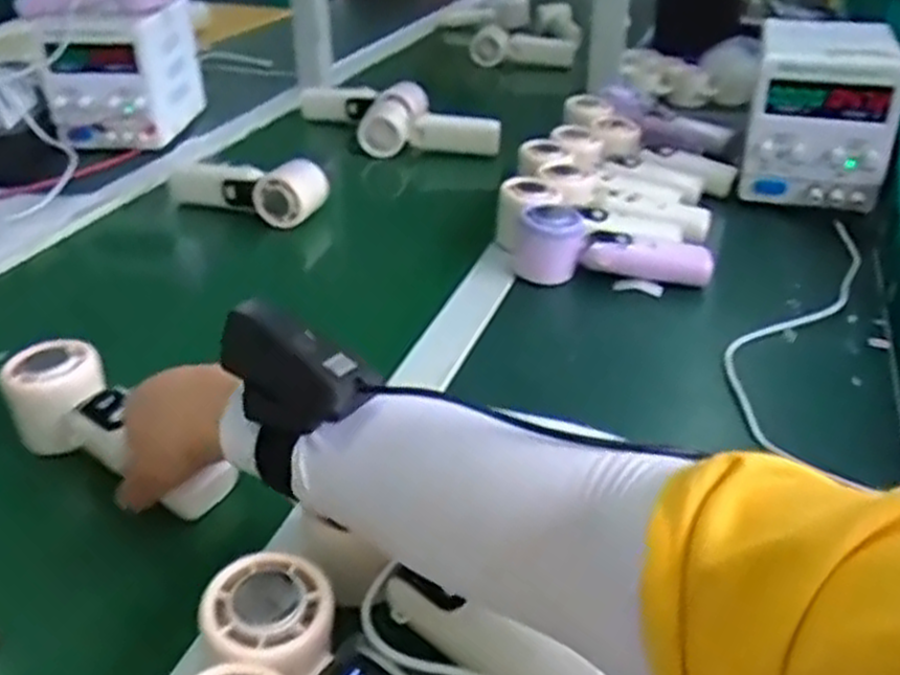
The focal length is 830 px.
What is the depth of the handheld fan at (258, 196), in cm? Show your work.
Edge pixels: (169, 196), (329, 190)
Actual span: about 16.5 cm
Span in the image = sqrt((329 - 169)^2 + (196 - 190)^2) = 160 px
Distance = focal length * actual span / span in the image = 830 * 16.5 / 160 = 85.6 cm
